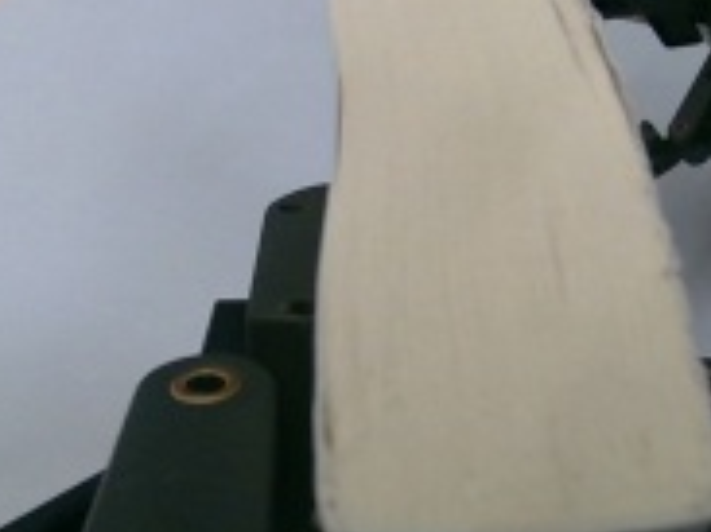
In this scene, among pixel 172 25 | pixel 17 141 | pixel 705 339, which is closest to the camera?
pixel 705 339

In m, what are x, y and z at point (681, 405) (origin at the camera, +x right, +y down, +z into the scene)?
(0.022, 0.009, 0.056)

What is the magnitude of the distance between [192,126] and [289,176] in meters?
0.064

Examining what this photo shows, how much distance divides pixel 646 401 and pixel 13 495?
0.299 meters

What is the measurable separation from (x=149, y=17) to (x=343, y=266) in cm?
48.4

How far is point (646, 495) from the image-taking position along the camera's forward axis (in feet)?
0.173

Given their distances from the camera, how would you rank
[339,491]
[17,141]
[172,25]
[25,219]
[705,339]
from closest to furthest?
1. [339,491]
2. [705,339]
3. [25,219]
4. [17,141]
5. [172,25]

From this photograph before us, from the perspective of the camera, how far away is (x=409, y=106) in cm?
7.1

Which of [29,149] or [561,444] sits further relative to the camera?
[29,149]

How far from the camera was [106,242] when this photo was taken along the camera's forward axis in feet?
1.270

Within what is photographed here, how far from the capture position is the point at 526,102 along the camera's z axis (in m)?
0.071

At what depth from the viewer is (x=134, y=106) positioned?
1.477ft

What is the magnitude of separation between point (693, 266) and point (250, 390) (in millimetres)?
354

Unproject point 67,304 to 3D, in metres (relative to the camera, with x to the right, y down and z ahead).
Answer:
(-0.125, 0.017, 0.364)

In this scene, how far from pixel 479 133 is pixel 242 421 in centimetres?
3.1

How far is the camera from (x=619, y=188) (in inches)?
2.58

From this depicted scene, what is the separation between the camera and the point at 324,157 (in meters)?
0.429

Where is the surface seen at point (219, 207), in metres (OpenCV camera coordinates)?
(-0.065, -0.028, 0.404)

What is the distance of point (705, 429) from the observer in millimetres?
55

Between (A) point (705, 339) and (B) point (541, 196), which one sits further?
(A) point (705, 339)

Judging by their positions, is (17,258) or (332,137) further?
(332,137)

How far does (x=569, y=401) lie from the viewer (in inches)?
2.19

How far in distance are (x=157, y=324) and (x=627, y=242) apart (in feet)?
1.033
